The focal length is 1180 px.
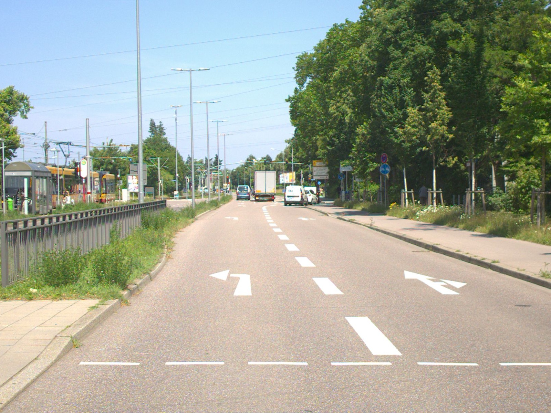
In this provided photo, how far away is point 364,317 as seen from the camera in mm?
13558

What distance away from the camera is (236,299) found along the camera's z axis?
15804 mm

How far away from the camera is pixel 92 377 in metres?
9.29

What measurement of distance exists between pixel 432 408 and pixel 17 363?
138 inches

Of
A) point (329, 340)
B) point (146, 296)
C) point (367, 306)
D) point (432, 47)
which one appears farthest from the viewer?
point (432, 47)

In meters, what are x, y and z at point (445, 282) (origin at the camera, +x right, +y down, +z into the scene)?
(2.73, 1.21, 18.94)

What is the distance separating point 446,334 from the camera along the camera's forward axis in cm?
1215

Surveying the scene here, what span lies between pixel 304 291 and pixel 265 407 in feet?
29.3

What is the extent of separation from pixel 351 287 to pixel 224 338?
6.15 m

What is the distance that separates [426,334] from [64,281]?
17.9ft

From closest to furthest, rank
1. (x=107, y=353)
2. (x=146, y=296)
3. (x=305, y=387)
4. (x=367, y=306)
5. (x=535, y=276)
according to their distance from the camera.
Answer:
(x=305, y=387) < (x=107, y=353) < (x=367, y=306) < (x=146, y=296) < (x=535, y=276)

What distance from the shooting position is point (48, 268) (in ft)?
50.8

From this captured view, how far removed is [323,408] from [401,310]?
6455 mm

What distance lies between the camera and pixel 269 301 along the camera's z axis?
15.5m

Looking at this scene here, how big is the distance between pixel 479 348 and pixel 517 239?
65.0 ft

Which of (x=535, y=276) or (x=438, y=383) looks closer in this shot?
(x=438, y=383)

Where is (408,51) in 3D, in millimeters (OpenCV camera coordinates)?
(6763, -7826, 59815)

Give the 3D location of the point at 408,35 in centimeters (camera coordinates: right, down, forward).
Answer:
(677, -858, 5984)

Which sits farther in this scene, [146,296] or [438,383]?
[146,296]

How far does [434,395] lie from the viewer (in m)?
8.52

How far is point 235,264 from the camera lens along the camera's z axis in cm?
2282

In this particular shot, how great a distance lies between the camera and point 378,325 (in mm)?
12778
